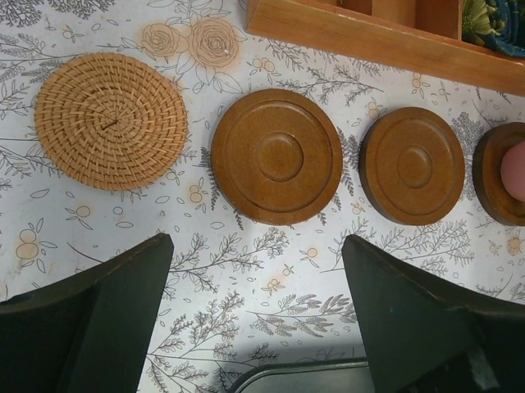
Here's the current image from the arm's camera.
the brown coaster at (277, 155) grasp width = 11 cm
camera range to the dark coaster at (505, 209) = 32 cm
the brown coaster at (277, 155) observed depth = 26 cm
